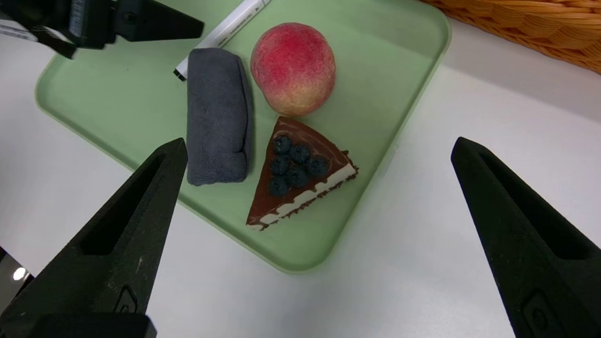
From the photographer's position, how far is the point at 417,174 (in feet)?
0.963

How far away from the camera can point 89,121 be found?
36.5 cm

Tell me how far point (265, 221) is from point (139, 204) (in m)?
0.195

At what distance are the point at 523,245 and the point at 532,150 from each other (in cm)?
24.4

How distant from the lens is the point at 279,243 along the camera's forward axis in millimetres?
299

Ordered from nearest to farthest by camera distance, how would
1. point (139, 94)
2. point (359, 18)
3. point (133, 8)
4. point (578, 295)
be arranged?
point (578, 295) < point (133, 8) < point (359, 18) < point (139, 94)

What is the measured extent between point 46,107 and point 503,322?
48.7 centimetres

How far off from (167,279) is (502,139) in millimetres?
312

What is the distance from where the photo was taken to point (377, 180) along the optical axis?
0.298m

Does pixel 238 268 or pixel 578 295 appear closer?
pixel 578 295

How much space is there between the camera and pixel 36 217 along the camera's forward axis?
0.351m

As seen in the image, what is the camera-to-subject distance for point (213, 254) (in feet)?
1.012

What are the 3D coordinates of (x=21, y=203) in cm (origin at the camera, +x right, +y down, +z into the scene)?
(-29.9, 3.7, 35.9)

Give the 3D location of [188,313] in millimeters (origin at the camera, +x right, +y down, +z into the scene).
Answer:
(-98, 126, 300)

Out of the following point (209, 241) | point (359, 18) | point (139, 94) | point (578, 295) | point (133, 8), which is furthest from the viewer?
point (139, 94)

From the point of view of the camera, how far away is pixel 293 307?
0.286 meters

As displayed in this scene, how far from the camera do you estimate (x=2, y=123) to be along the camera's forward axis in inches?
15.30

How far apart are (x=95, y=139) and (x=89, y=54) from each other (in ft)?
0.352

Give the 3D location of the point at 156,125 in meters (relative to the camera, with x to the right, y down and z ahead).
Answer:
(-0.148, -0.045, 0.349)

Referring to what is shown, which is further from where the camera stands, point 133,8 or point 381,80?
point 381,80

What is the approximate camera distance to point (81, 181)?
1.152ft

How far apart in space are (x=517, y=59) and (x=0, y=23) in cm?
37.7

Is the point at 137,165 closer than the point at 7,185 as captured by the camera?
Yes
